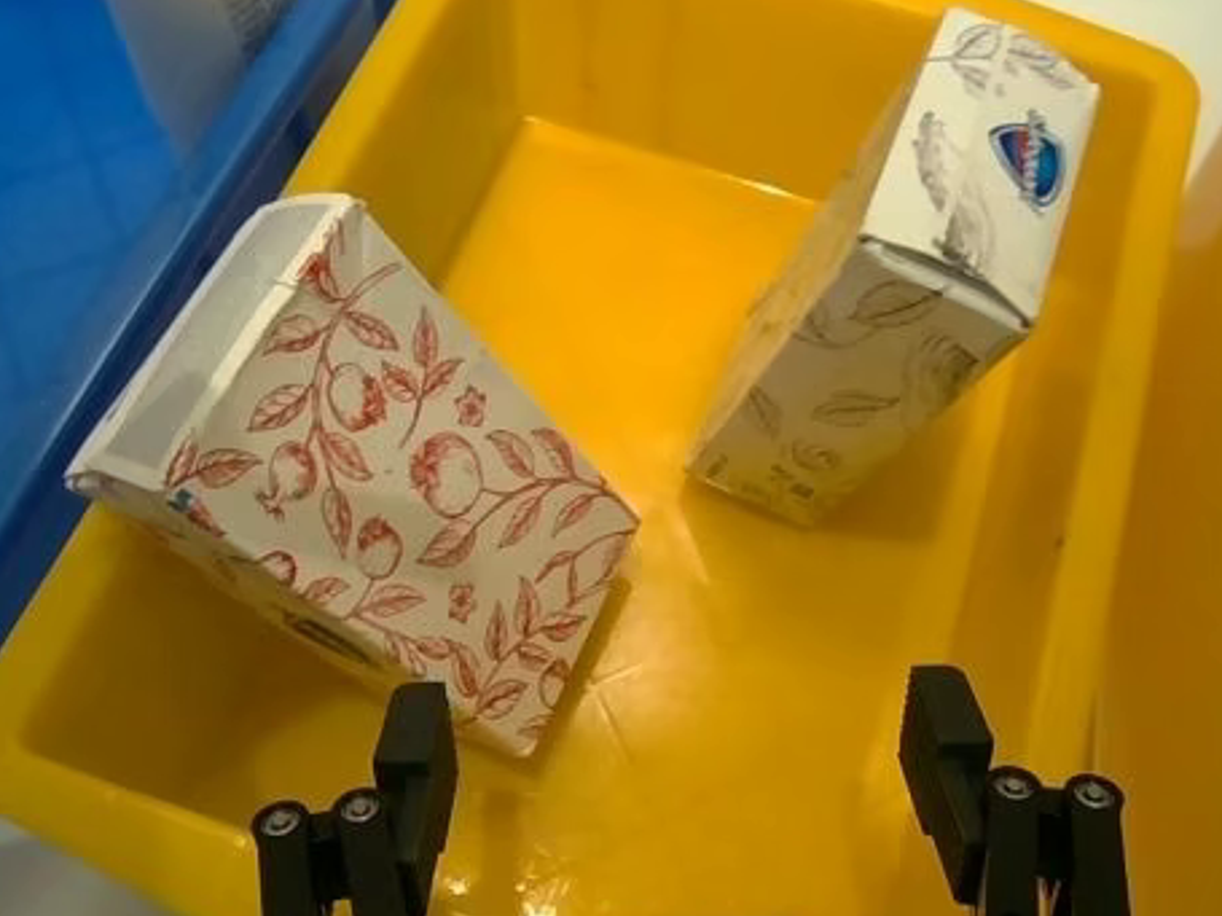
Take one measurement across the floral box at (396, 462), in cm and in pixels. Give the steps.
Actual size ≈ 10.6 cm
Edges: (176, 320), (614, 602)
Apparent size = √((614 − 176)² + (602 − 320)²) = 521 px
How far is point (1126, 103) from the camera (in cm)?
24.9
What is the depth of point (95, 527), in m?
0.187
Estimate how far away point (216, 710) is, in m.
0.240
